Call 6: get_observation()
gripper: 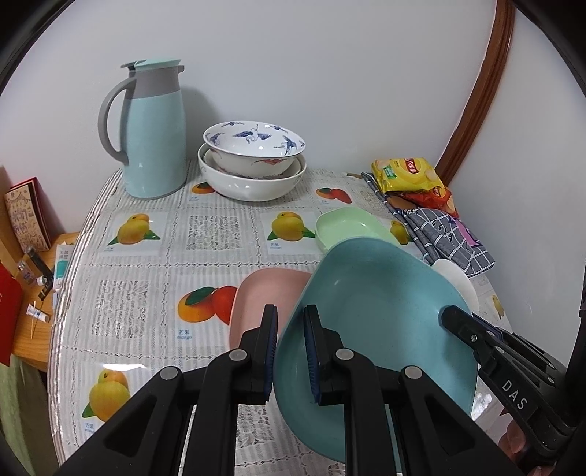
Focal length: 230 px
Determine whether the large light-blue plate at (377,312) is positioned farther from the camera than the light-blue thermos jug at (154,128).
no
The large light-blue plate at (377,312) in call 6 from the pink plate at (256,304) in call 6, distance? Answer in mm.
144 millimeters
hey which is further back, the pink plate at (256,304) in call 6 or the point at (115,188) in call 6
the point at (115,188) in call 6
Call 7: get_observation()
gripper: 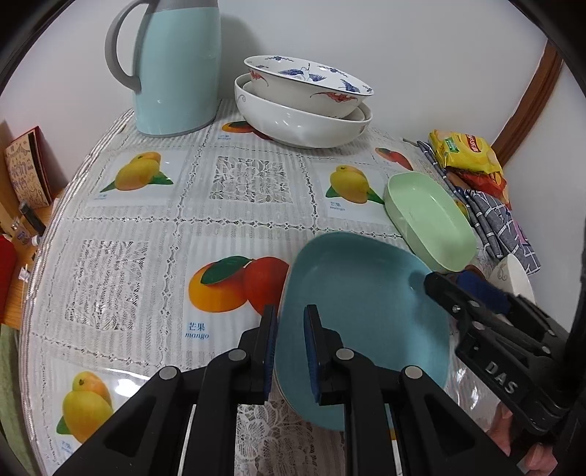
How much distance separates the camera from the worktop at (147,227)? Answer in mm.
167 millimeters
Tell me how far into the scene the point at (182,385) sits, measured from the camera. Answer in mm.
63 millimeters
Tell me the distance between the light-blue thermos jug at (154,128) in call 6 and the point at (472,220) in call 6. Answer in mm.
883 millimeters
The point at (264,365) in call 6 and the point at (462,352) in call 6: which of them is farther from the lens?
the point at (462,352) in call 6
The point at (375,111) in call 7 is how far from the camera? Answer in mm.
382 millimeters
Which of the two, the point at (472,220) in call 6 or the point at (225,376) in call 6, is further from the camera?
the point at (472,220) in call 6
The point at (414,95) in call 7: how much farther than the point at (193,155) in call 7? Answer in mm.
116 millimeters
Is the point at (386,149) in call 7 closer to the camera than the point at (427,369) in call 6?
no
